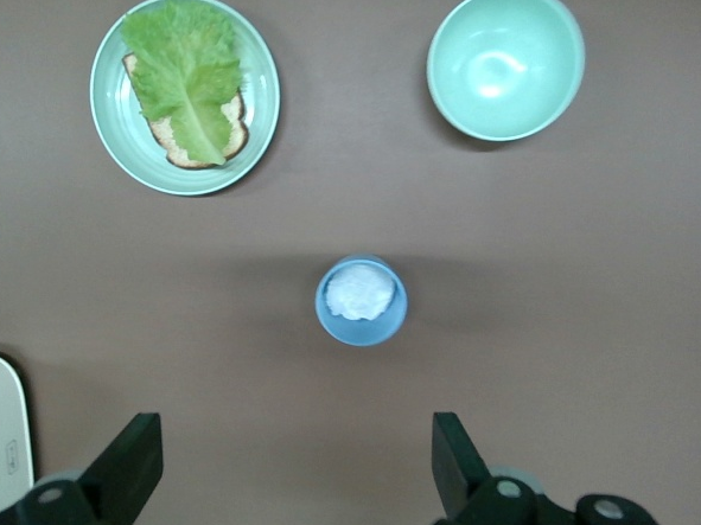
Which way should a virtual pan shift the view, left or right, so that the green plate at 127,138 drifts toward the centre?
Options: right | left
left
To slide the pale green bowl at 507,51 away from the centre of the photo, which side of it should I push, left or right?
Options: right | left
left
